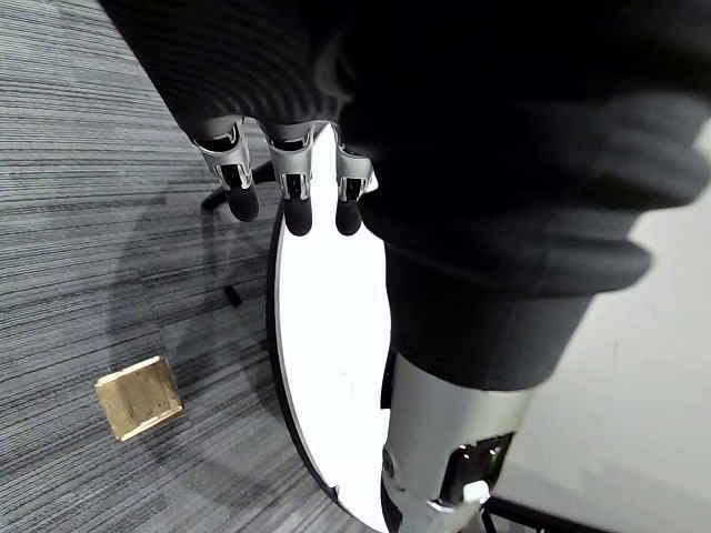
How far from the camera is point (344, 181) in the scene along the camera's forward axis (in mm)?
162

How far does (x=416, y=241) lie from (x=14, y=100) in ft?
2.388

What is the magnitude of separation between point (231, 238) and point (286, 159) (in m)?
0.611

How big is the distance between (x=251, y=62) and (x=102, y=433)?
686 mm

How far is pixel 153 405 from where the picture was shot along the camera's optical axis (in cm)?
59.3

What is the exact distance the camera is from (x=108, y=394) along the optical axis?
0.551 metres

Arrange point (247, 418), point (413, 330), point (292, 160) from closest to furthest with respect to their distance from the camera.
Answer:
point (413, 330)
point (292, 160)
point (247, 418)

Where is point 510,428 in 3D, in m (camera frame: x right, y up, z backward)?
(0.031, -0.032, -0.071)

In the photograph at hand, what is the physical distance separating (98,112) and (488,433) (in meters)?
0.749

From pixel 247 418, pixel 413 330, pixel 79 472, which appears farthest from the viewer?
pixel 247 418

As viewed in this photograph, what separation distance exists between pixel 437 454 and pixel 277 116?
8.4 centimetres

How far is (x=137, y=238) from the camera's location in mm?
594

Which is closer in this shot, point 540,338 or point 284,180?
point 540,338

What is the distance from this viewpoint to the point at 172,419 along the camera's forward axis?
614 mm

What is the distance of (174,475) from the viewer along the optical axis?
1.991ft

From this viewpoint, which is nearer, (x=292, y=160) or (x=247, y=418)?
(x=292, y=160)

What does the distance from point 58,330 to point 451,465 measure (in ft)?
2.161

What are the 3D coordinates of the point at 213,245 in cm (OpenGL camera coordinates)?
(-30.6, 6.5, -68.6)

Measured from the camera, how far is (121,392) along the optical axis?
56.3cm

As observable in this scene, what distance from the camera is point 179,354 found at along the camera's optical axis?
62.9 cm

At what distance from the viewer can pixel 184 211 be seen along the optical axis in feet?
2.138

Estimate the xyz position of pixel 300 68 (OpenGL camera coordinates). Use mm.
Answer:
(-11, 37, -60)

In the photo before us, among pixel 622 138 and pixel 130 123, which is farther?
pixel 130 123
